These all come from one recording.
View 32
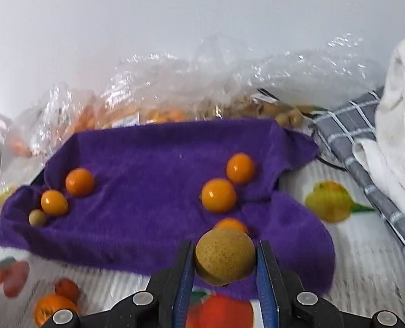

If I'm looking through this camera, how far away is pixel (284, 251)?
Approx. 0.177 m.

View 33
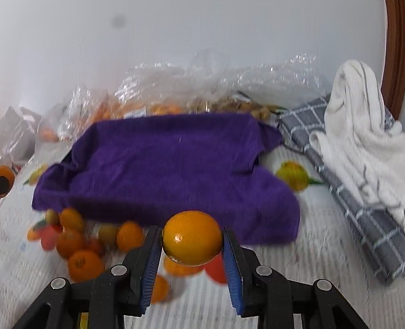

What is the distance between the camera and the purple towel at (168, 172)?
Approx. 0.299 m.

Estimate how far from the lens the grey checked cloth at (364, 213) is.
Approx. 0.180 m.

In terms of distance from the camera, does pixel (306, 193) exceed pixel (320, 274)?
Yes.

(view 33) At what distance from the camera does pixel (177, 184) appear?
Approx. 0.280 m.

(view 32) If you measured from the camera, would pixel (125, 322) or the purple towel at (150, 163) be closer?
Pixel (125, 322).

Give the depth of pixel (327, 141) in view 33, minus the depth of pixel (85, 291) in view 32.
0.034 m.

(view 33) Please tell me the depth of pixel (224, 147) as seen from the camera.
Approx. 0.333 m.

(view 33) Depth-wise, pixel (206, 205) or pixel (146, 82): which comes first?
Pixel (206, 205).

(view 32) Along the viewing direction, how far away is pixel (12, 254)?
Approx. 0.266 m.

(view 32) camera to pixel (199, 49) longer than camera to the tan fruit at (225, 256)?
Yes.

